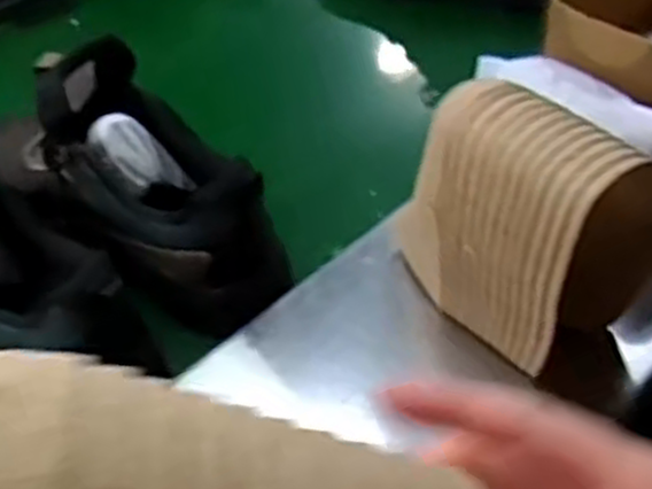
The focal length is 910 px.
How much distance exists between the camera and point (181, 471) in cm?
15.8

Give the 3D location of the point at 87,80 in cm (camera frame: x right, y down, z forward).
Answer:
(-17.6, -12.1, 67.1)

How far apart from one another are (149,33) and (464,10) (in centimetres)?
35.0

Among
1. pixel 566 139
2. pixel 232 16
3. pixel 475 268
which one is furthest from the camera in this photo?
pixel 232 16

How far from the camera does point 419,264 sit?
0.66 m

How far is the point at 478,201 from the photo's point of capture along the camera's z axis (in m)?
0.54

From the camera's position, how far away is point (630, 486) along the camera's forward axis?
0.25 meters

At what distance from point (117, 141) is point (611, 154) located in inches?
14.10

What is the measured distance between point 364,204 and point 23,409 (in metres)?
0.64

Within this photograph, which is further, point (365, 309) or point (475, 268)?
point (365, 309)

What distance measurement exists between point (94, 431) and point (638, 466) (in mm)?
157

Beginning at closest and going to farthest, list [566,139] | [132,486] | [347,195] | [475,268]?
[132,486], [566,139], [475,268], [347,195]

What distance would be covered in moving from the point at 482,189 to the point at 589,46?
12.12 inches

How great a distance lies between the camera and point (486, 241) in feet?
1.78

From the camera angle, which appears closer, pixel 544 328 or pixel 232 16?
pixel 544 328

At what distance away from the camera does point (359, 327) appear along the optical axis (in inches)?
25.87

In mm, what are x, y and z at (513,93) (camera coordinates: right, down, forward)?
(113, -91, 551)

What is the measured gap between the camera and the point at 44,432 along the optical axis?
0.15m

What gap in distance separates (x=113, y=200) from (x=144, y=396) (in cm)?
50.6

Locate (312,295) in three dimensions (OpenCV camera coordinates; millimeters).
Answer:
(-10, 38, 671)

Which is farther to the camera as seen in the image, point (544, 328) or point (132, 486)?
point (544, 328)

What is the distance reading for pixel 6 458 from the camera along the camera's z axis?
14.8 cm

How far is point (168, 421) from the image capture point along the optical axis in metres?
0.17
